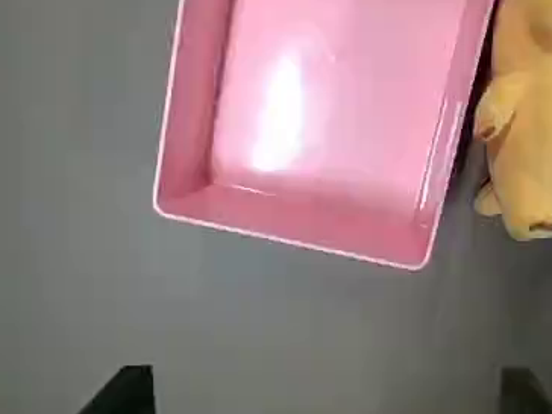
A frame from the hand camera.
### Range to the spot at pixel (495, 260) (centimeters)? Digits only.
57

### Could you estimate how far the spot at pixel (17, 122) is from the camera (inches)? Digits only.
25

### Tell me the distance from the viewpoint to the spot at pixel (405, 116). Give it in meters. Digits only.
0.55

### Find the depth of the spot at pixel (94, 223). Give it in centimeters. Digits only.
64

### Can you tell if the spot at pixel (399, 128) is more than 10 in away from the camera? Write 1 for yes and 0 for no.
1

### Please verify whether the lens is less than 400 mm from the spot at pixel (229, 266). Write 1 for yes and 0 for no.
0

